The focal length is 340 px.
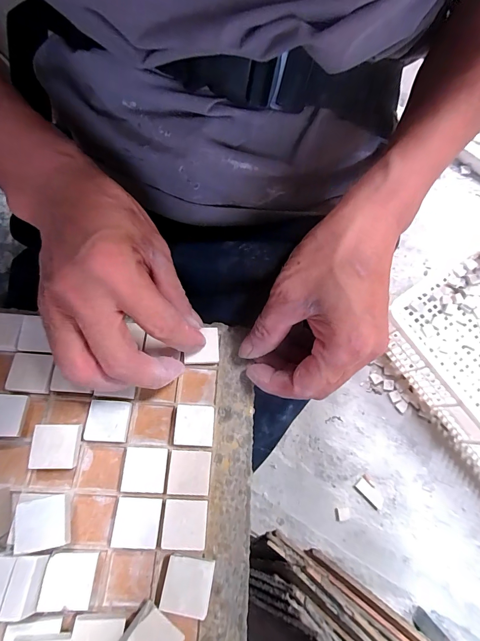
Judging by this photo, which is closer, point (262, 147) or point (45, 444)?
point (45, 444)

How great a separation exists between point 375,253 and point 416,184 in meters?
0.048

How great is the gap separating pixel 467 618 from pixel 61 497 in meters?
0.980

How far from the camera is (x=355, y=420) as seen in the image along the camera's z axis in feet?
2.748

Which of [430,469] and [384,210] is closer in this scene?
[384,210]

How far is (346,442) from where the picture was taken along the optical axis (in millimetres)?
824

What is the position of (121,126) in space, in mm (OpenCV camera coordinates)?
(-86, -141, 245)

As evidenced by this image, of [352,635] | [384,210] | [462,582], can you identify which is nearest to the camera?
[384,210]

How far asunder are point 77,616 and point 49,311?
6.41 inches

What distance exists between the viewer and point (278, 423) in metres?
0.270

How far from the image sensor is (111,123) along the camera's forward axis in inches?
9.58

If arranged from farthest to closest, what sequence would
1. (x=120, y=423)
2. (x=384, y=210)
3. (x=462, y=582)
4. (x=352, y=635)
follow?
(x=462, y=582), (x=352, y=635), (x=120, y=423), (x=384, y=210)

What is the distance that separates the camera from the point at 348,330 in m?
0.179

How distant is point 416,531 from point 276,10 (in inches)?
38.07

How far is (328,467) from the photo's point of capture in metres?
0.801

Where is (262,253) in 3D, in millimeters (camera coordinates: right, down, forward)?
(16, -50, 249)

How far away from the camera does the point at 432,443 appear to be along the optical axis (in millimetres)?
821

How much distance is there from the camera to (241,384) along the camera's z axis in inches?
9.53

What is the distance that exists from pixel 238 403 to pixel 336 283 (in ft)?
0.357

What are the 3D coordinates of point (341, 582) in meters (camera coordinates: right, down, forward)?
(0.155, 0.402, 0.516)

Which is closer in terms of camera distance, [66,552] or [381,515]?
[66,552]

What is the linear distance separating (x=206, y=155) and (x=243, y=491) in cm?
22.1

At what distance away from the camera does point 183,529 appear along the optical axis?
197 millimetres
